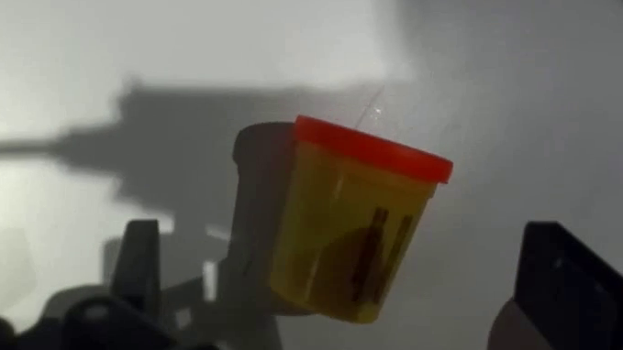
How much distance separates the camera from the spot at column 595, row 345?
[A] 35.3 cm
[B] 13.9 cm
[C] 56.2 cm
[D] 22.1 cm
[B]

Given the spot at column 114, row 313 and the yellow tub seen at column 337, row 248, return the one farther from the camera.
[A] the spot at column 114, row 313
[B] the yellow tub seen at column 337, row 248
[B]

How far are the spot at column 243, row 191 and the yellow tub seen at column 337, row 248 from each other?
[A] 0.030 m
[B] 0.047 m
[B]

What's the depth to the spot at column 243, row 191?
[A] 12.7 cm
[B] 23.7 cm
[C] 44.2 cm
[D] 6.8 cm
[B]

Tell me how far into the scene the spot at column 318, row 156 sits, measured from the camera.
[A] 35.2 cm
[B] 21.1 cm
[B]

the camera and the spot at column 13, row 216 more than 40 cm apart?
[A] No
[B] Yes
[A]

